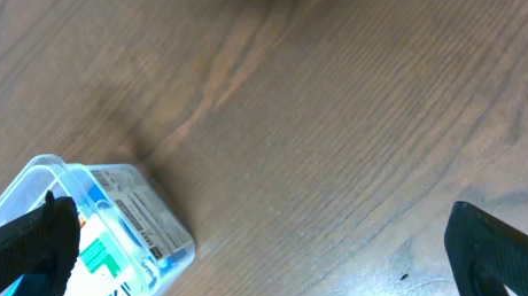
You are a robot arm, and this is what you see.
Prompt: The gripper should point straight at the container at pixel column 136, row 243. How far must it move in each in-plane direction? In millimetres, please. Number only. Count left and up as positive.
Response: [93, -142]

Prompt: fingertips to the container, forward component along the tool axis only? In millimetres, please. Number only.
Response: 130

